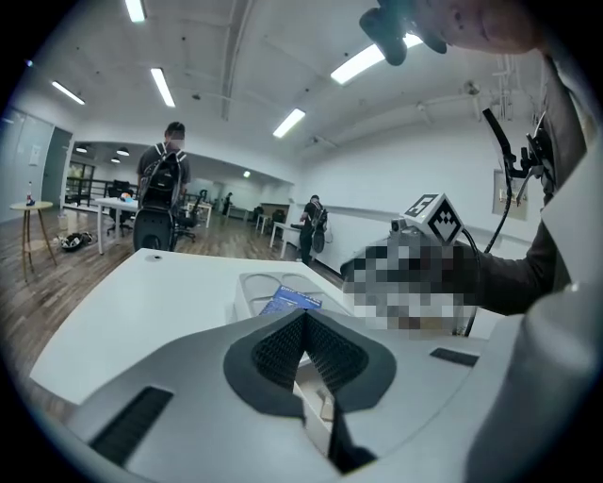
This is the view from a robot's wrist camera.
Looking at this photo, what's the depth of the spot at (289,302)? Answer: around 0.25 metres
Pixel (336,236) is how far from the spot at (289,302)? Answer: around 2.95 metres
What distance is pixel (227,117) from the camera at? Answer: around 2.91 metres
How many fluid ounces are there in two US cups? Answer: There are 16 US fluid ounces in two US cups.
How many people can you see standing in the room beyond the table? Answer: Two people.
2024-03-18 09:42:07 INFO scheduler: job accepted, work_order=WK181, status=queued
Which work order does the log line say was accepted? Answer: The accepted work order is WK181.
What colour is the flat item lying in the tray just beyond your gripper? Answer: The flat item in the tray is blue.
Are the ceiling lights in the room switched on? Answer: Yes, they are on.
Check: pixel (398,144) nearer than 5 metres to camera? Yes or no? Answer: yes
